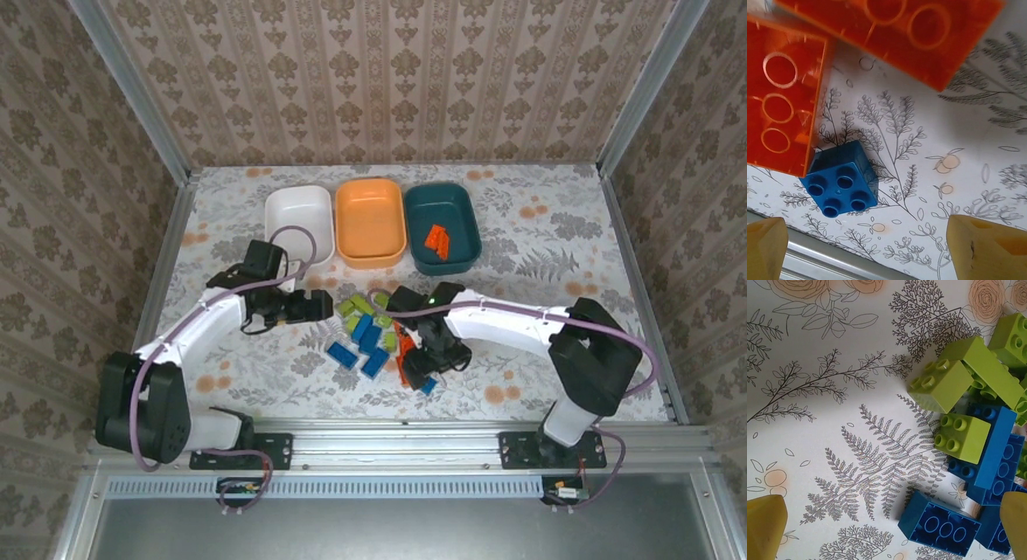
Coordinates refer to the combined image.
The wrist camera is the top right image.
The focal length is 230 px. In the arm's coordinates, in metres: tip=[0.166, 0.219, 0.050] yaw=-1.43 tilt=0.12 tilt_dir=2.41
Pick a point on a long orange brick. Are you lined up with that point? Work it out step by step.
Long orange brick: pixel (778, 122)
Going straight down, the gripper lands at: (870, 187)
Error right in the picture ≈ -0.039 m
Error up in the picture ≈ 0.036 m
Picture right, in the arm's axes = (cos(yaw), sin(yaw)) = (cos(-1.43), sin(-1.43)) = (0.140, -0.990)
Picture up, in the arm's axes = (-sin(yaw), cos(yaw)) = (0.990, 0.140)
Move = error right × picture right + error up × picture up = -0.039 × (0.140, -0.990) + 0.036 × (0.990, 0.140) = (0.030, 0.044) m
Goal = tip + move = (0.166, 0.219) + (0.030, 0.044) = (0.196, 0.263) m
Length of the move = √(0.030² + 0.044²) = 0.053 m
Lined up (within 0.02 m)? 0.053 ≥ 0.02, so no
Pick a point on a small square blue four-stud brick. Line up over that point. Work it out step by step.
Small square blue four-stud brick: pixel (841, 186)
Going straight down, the gripper lands at: (870, 187)
Error right in the picture ≈ -0.015 m
Error up in the picture ≈ 0.004 m
Picture right, in the arm's axes = (cos(yaw), sin(yaw)) = (cos(-1.43), sin(-1.43)) = (0.140, -0.990)
Picture up, in the arm's axes = (-sin(yaw), cos(yaw)) = (0.990, 0.140)
Move = error right × picture right + error up × picture up = -0.015 × (0.140, -0.990) + 0.004 × (0.990, 0.140) = (0.002, 0.015) m
Goal = tip + move = (0.166, 0.219) + (0.002, 0.015) = (0.168, 0.234) m
Length of the move = √(0.002² + 0.015²) = 0.015 m
Lined up to begin with (within 0.02 m)? 0.015 < 0.02, so yes
